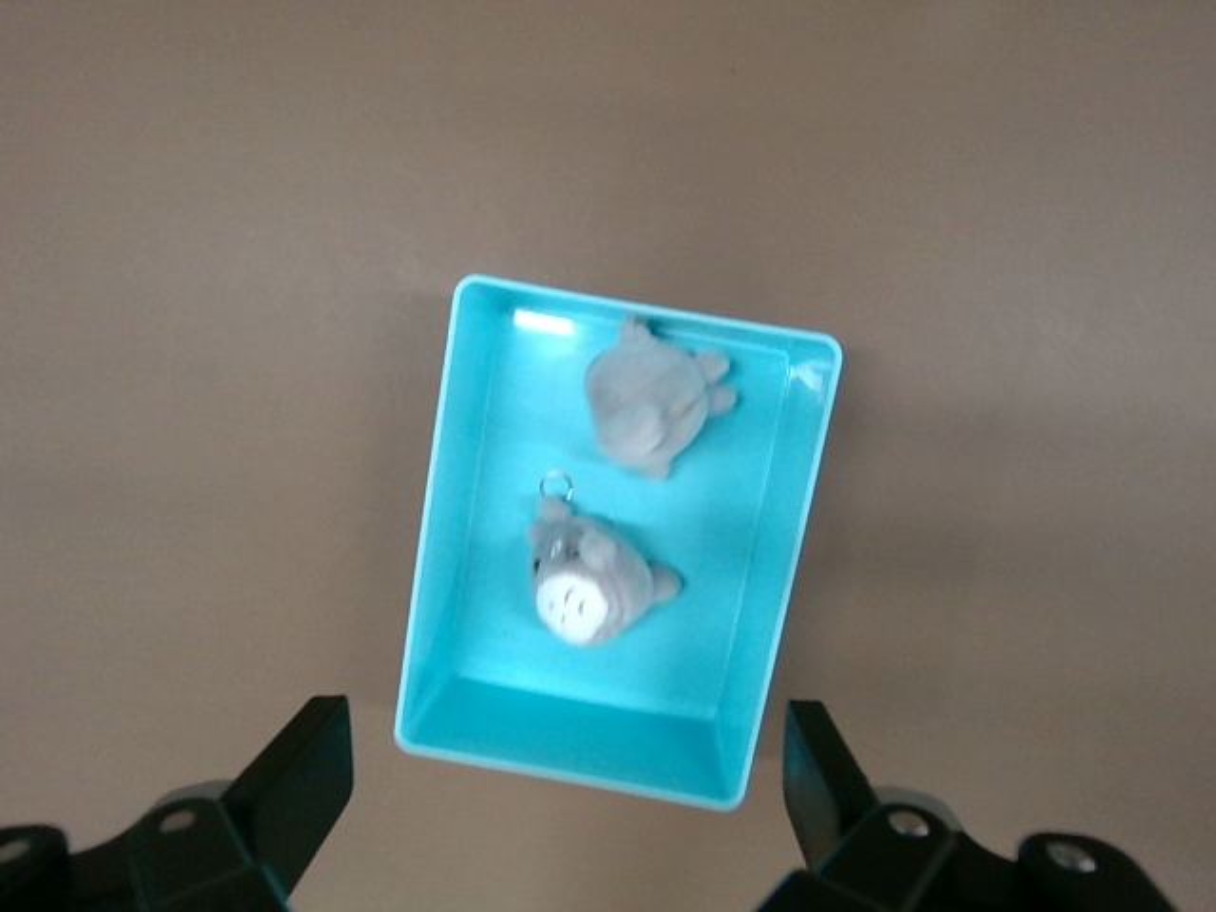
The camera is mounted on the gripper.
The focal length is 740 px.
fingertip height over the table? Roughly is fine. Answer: 41 centimetres
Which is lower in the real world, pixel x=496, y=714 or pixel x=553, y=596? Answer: pixel x=496, y=714
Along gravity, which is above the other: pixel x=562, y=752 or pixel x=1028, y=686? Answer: pixel x=562, y=752
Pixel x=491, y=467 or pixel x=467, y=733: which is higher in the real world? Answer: pixel x=467, y=733
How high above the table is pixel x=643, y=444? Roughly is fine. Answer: 8 centimetres
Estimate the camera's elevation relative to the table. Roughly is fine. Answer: 56 centimetres
